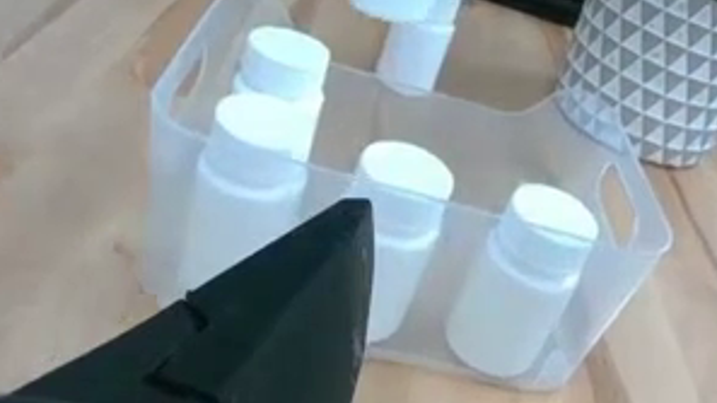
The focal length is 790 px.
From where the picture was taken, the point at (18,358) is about 0.283m away.
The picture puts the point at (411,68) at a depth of 0.502m.
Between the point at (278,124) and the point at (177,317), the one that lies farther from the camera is the point at (278,124).
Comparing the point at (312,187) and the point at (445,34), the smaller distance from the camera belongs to the point at (312,187).
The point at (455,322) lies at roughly 0.307m from the camera.
